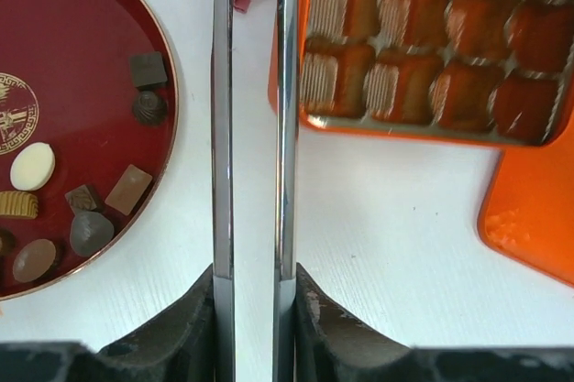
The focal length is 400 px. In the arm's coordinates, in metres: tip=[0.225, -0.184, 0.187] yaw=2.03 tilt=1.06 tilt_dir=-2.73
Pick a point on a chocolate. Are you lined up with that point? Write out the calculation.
Chocolate: pixel (91, 237)
Spot straight below the gripper: (239, 282)
Gap right in the picture ~ -0.111 m
Gap up in the picture ~ 0.032 m
Picture right, in the arm's axes = (cos(yaw), sin(yaw)) = (cos(2.03), sin(2.03)) = (-0.443, 0.896)
Picture up, in the arm's axes = (-sin(yaw), cos(yaw)) = (-0.896, -0.443)
Move = gap right * picture right + gap up * picture up = -0.111 * (-0.443, 0.896) + 0.032 * (-0.896, -0.443) = (0.021, -0.114) m
Goal = tip + move = (0.225, -0.184) + (0.021, -0.114) = (0.246, -0.298) m
Length of the move = sqrt(0.021**2 + (-0.114)**2) = 0.116 m
Lined up (within 0.02 m)? 0.116 >= 0.02, so no
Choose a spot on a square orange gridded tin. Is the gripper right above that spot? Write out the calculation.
Square orange gridded tin: pixel (458, 70)
Spot straight below the gripper: (239, 282)
Gap right in the picture ~ 0.131 m
Gap up in the picture ~ 0.126 m
Picture right, in the arm's axes = (cos(yaw), sin(yaw)) = (cos(2.03), sin(2.03)) = (-0.443, 0.896)
Picture up, in the arm's axes = (-sin(yaw), cos(yaw)) = (-0.896, -0.443)
Move = gap right * picture right + gap up * picture up = 0.131 * (-0.443, 0.896) + 0.126 * (-0.896, -0.443) = (-0.171, 0.062) m
Goal = tip + move = (0.225, -0.184) + (-0.171, 0.062) = (0.054, -0.122) m
Length of the move = sqrt((-0.171)**2 + 0.062**2) = 0.182 m
Lined up (within 0.02 m)? 0.182 >= 0.02, so no
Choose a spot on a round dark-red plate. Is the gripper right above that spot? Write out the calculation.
Round dark-red plate: pixel (37, 52)
Spot straight below the gripper: (239, 282)
Gap right in the picture ~ -0.170 m
Gap up in the picture ~ 0.189 m
Picture right, in the arm's axes = (cos(yaw), sin(yaw)) = (cos(2.03), sin(2.03)) = (-0.443, 0.896)
Picture up, in the arm's axes = (-sin(yaw), cos(yaw)) = (-0.896, -0.443)
Move = gap right * picture right + gap up * picture up = -0.170 * (-0.443, 0.896) + 0.189 * (-0.896, -0.443) = (-0.094, -0.236) m
Goal = tip + move = (0.225, -0.184) + (-0.094, -0.236) = (0.131, -0.420) m
Length of the move = sqrt((-0.094)**2 + (-0.236)**2) = 0.254 m
Lined up (within 0.02 m)? 0.254 >= 0.02, so no
